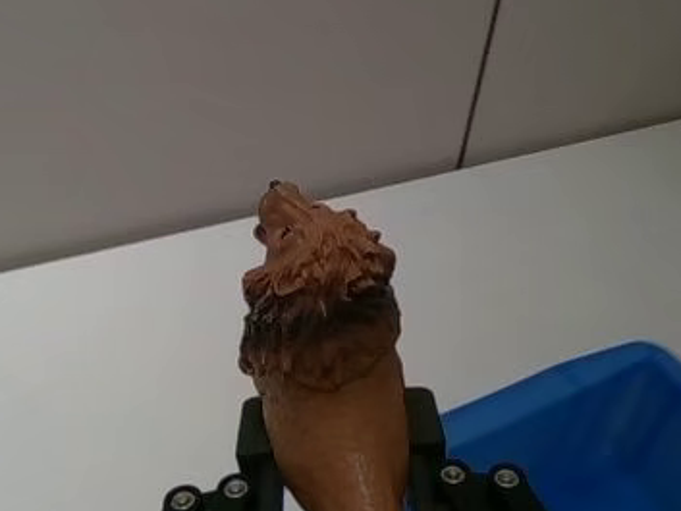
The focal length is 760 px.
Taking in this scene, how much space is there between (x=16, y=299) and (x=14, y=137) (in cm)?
8.8

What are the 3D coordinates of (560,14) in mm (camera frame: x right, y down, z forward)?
(155, -170, 523)

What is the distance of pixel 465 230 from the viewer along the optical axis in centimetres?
51.0

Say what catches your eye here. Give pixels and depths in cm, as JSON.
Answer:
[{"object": "brown lion doll", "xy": [323, 378], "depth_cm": 16.1}]

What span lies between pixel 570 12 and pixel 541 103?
0.074 m

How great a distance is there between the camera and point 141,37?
1.275ft

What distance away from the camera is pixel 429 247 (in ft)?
1.610

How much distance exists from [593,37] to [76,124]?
0.376 m

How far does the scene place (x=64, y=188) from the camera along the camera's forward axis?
1.392 feet

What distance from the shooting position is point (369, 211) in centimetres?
50.8

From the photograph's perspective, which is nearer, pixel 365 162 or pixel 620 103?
pixel 365 162

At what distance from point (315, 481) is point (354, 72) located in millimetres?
352

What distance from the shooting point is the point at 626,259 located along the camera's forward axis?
510 mm

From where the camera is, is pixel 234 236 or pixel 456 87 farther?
pixel 456 87

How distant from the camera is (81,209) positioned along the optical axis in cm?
43.9

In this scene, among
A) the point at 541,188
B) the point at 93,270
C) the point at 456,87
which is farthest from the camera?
the point at 541,188

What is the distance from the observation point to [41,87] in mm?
380

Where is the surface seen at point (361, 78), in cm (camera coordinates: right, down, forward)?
(1.3, -11.3, 47.7)
